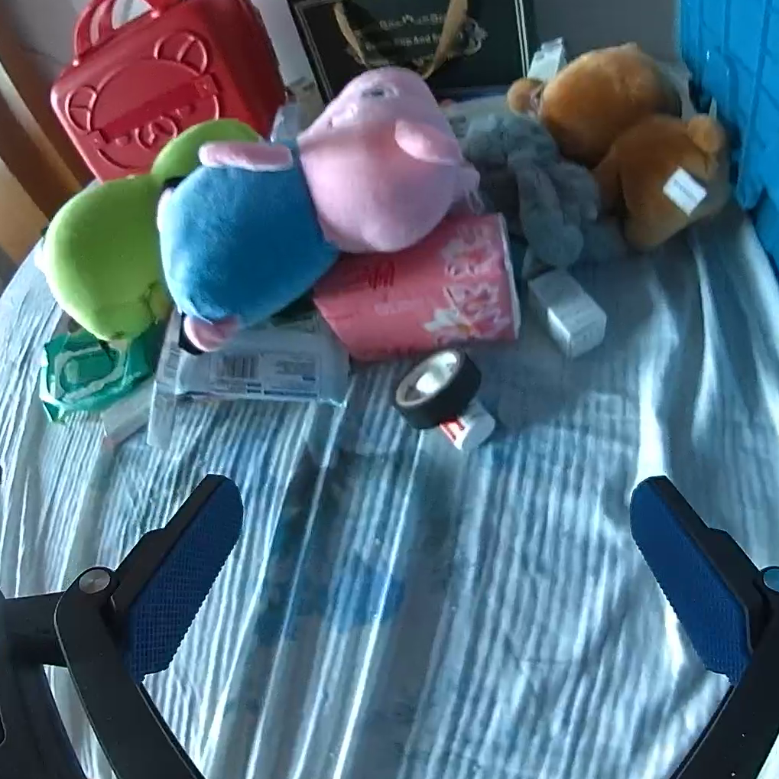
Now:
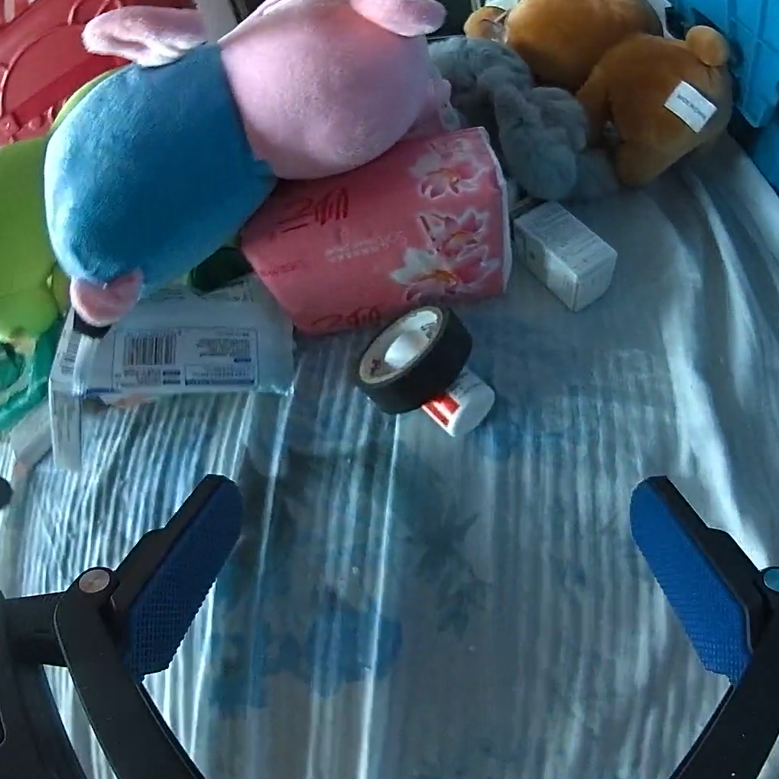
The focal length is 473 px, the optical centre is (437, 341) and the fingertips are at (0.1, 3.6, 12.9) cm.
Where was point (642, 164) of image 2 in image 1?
[645, 235]
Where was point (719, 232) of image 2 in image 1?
[706, 298]
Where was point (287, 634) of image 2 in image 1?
[321, 584]
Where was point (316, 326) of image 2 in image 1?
[366, 356]
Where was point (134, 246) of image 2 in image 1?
[235, 299]
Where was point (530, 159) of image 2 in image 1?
[543, 235]
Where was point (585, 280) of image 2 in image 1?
[577, 337]
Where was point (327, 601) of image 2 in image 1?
[353, 562]
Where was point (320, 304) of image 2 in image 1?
[370, 342]
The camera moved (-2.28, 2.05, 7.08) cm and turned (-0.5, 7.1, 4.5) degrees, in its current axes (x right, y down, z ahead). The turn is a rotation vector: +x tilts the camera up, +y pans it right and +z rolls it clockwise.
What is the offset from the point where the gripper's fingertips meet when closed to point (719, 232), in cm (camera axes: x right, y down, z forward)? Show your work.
Same point in image 1: (706, 298)
Lens distortion: too large to triangulate
Depth by eye ≈ 25.3 cm
Right of the camera ≈ 17.8 cm
Down from the camera ≈ -6.9 cm
Offset = (right, down, depth) - fingertips = (17.8, -6.9, 25.3) - (0.1, 3.6, 12.9) = (17.7, -10.5, 12.4) cm
Between the fingers? no
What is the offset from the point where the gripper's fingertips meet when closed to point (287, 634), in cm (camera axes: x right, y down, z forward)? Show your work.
Same point in image 1: (321, 584)
Lens distortion: too large to triangulate
Depth by eye ≈ 17.6 cm
Right of the camera ≈ -6.8 cm
Down from the camera ≈ 13.2 cm
Offset = (right, down, depth) - fingertips = (-6.8, 13.2, 17.6) - (0.1, 3.6, 12.9) = (-6.9, 9.6, 4.7) cm
Between the fingers? no
